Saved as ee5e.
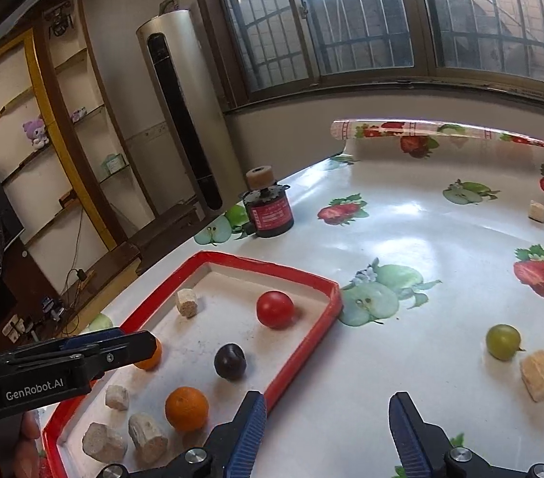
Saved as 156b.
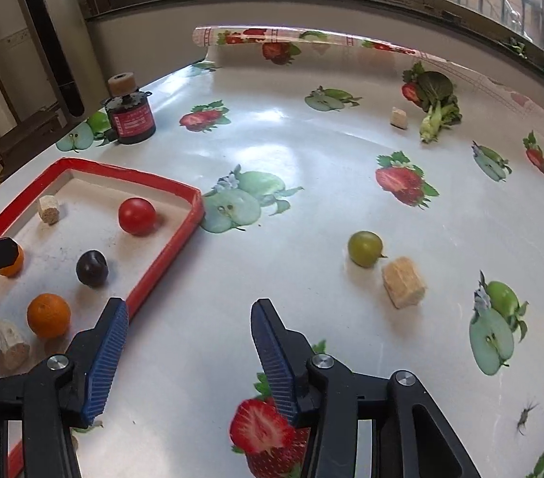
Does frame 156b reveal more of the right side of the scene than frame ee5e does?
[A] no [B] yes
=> B
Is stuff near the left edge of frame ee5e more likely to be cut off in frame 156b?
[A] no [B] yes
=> B
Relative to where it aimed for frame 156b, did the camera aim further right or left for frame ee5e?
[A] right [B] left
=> B
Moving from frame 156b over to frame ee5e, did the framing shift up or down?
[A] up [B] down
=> A
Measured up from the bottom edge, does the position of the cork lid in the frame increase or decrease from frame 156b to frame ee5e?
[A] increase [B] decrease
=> B
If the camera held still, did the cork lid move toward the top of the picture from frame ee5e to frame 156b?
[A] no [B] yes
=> B
